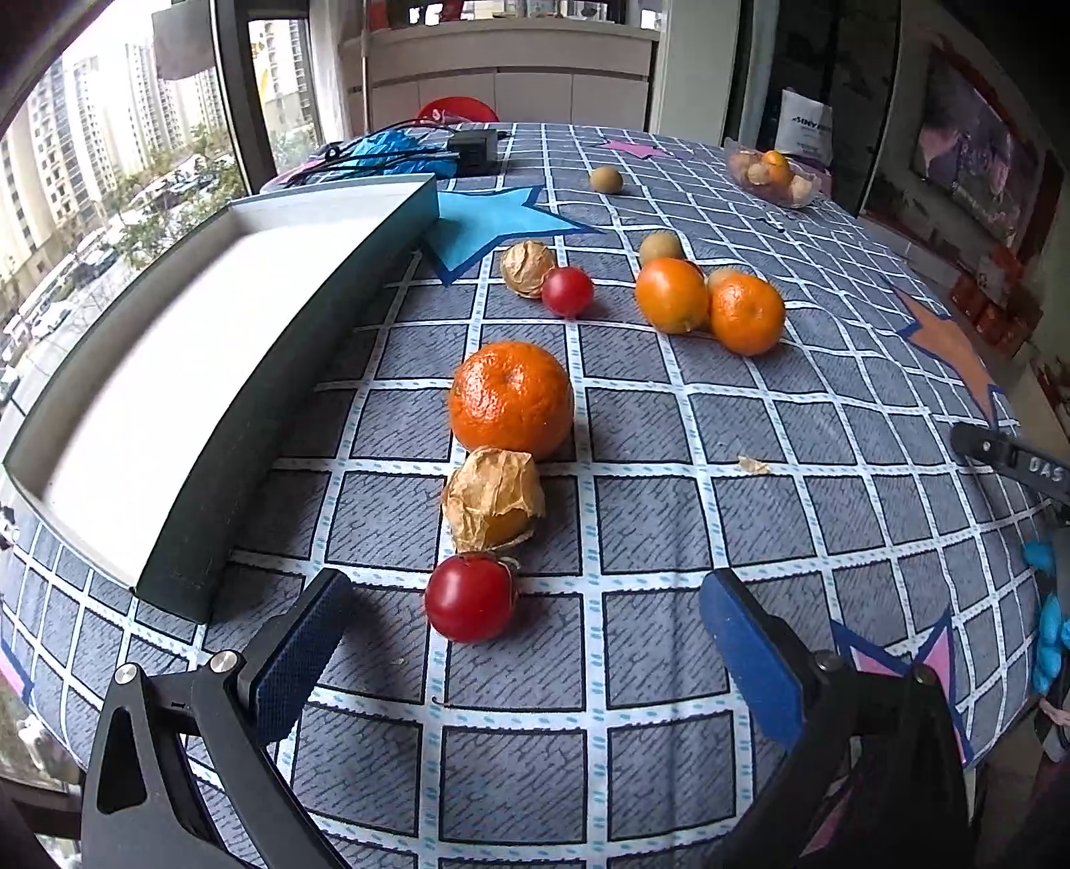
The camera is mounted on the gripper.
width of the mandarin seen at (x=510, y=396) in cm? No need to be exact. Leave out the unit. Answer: 4
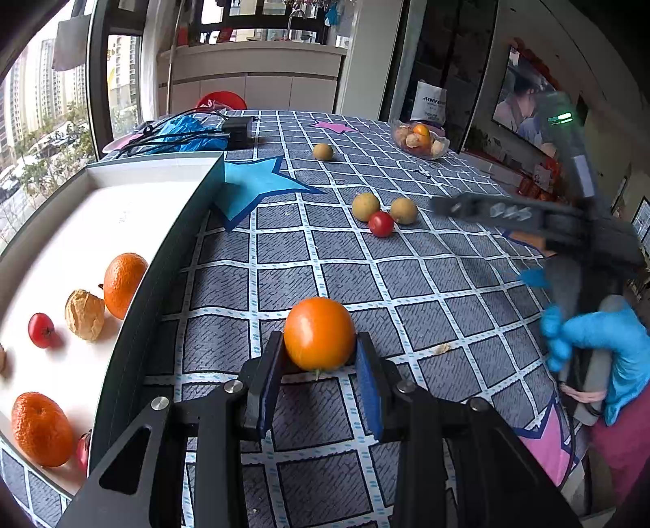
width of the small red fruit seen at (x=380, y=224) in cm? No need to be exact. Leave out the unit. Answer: 2
